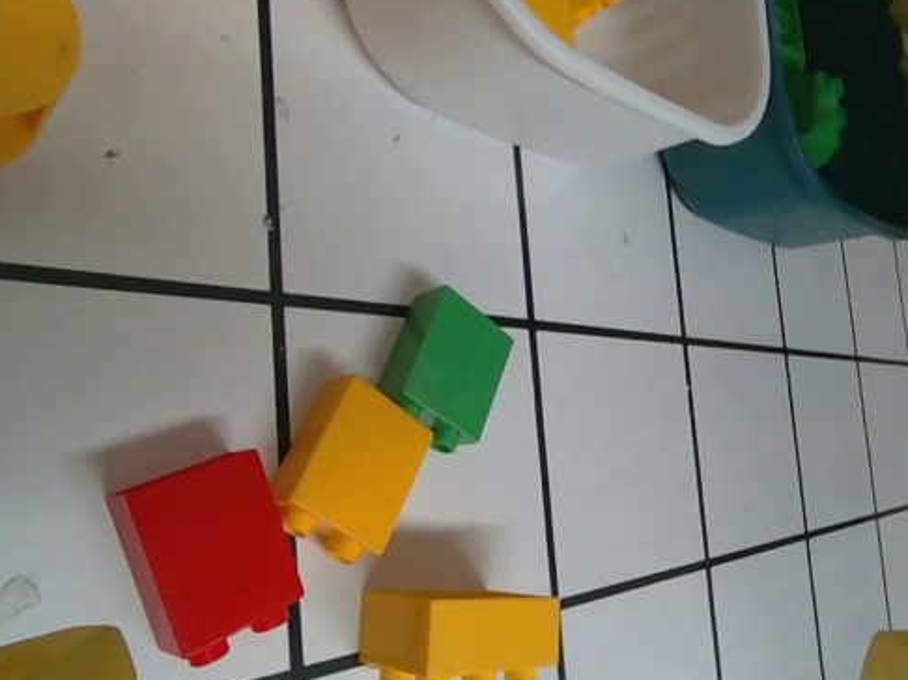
Question: If you numbered the green brick at pixel 445,365 and the red lego at pixel 210,552 from right to left, which would get number 1: the red lego at pixel 210,552 or the green brick at pixel 445,365?
Answer: the green brick

Question: Cropping steadily from the right border, which object starts losing pixels first: the red lego at pixel 210,552 or the green brick at pixel 445,365?
Answer: the green brick

